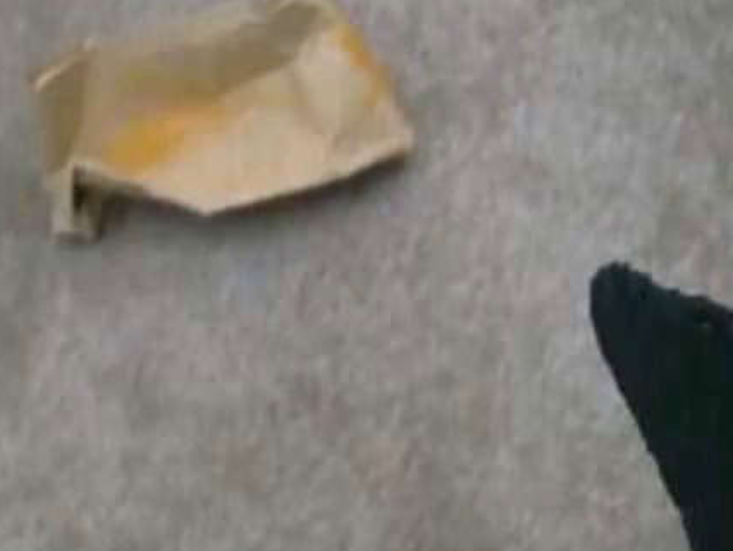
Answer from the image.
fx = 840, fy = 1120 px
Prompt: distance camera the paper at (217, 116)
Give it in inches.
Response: The camera is 14.6 inches from the paper at (217, 116).

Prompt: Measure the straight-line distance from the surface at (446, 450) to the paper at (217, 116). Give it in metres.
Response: Best guess: 0.148 metres.

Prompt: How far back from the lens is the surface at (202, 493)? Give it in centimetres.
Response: The camera is 32.9 centimetres from the surface at (202, 493).

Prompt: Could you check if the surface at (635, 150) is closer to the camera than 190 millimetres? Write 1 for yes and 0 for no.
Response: 0

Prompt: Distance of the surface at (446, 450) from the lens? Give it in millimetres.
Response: It's roughly 322 millimetres from the lens.

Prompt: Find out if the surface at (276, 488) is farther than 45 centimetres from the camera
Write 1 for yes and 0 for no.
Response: 0

